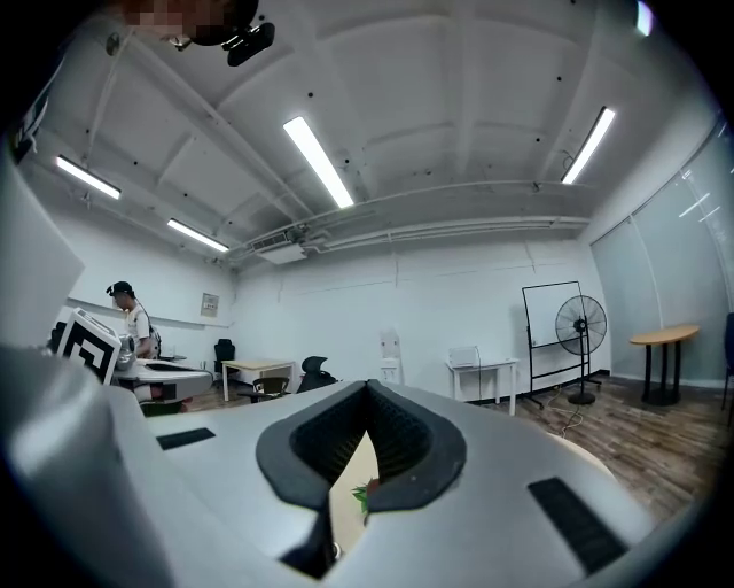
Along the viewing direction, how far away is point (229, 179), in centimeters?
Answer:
187.4 cm
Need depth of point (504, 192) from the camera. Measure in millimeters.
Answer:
2150 mm
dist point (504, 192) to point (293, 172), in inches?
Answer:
131.2 in
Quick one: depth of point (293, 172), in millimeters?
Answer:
2135 mm
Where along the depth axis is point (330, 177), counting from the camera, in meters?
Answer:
1.576 m
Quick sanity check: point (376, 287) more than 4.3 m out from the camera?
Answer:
nope
